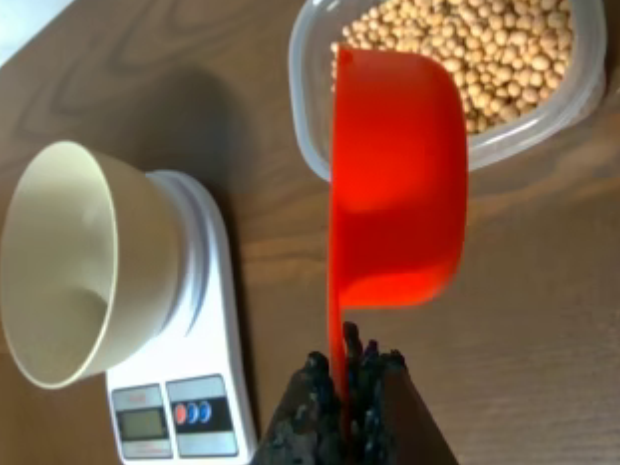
1. Compared with pixel <28, 406>, is pixel <108, 226> closer to the camera? Return a boolean.
true
2. How far would I have to move to get from pixel <541, 70> to pixel <479, 120> in a straight line?
3.5cm
3. Find the distance between pixel <541, 70> and the camera.
27.3cm
4. distance from camera to pixel <152, 328>?
44.3cm
5. How far away does pixel <152, 454> sit from the point where this was shot?
50.8cm
6. How far does the camera sit from pixel <24, 62>?
74.5cm
